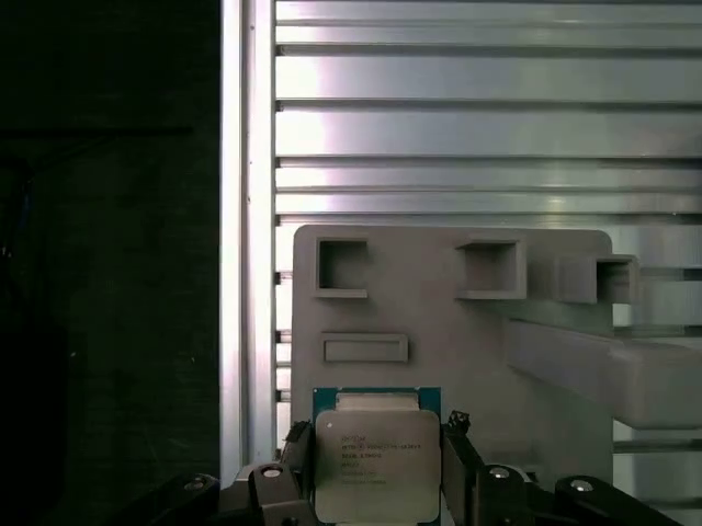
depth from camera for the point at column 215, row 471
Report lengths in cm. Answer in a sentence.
It's roughly 111.0 cm from the lens.
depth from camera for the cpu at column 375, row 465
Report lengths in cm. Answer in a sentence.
It's roughly 14.5 cm from the lens.
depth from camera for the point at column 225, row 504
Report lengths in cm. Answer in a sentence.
It's roughly 10.3 cm from the lens.
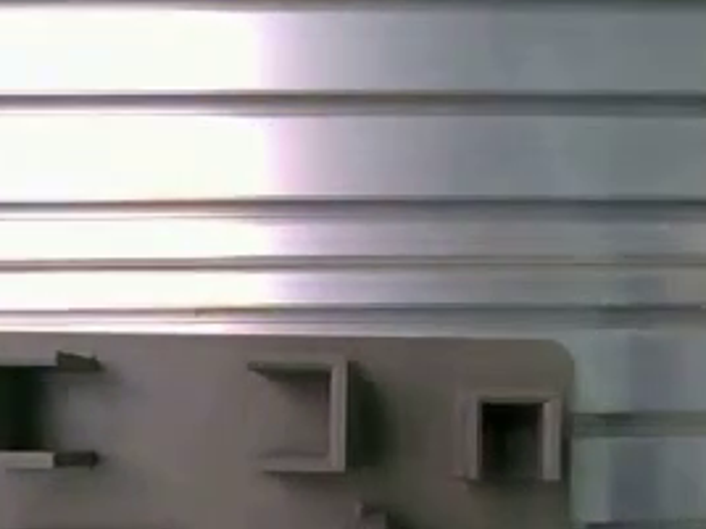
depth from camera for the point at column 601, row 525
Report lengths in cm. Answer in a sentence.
It's roughly 37.0 cm from the lens.
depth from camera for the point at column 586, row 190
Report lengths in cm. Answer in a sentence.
It's roughly 38.7 cm from the lens.
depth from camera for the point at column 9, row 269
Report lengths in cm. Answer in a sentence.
It's roughly 39.8 cm from the lens.
